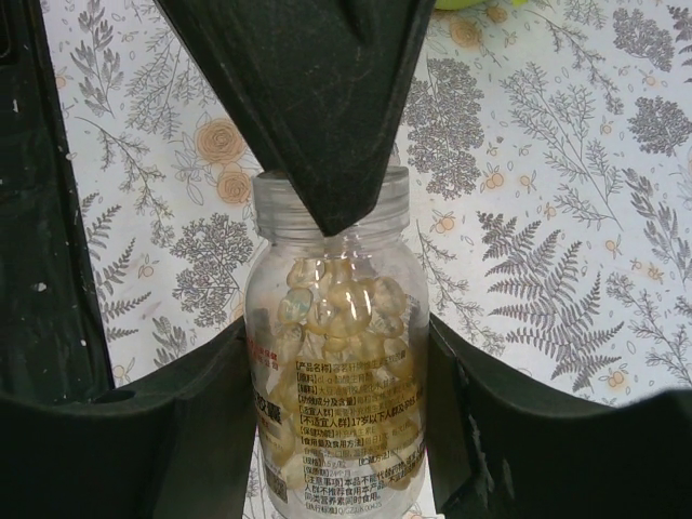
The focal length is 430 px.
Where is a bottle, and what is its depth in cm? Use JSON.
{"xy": [337, 314], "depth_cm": 9.5}
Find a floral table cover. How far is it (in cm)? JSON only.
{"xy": [544, 143], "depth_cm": 36.4}
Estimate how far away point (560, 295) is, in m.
0.34
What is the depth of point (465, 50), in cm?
37.7
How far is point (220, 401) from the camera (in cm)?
9.1
